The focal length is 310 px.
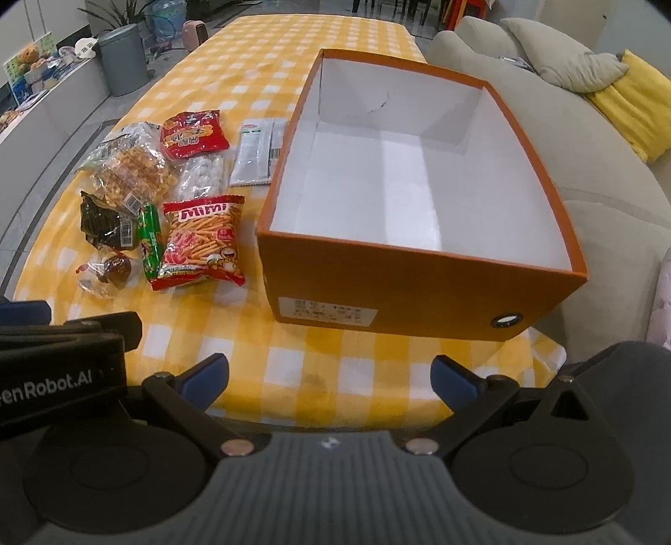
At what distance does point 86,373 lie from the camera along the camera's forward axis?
0.244 ft

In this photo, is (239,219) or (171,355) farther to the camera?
(239,219)

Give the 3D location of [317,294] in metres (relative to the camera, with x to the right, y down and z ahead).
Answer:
(-0.009, 0.008, 0.203)

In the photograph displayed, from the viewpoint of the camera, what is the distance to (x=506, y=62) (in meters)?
0.727

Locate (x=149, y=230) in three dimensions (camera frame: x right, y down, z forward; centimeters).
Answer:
(-17.1, -4.9, 25.8)

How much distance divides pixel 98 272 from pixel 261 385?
0.187m

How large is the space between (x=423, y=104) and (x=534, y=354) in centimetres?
32.6

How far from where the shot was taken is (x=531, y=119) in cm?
53.3

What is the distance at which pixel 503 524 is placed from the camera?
3.2 cm

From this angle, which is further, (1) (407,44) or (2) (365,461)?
(1) (407,44)

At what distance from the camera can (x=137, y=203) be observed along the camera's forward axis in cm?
27.7

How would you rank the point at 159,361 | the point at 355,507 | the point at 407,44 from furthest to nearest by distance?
the point at 407,44
the point at 159,361
the point at 355,507

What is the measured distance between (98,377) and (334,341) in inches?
7.37

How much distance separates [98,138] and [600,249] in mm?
1738

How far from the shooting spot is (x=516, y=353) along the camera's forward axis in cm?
25.2

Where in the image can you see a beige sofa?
[607,176]

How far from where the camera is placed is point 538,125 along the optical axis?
52.0cm

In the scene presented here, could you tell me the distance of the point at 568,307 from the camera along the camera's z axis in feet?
1.227
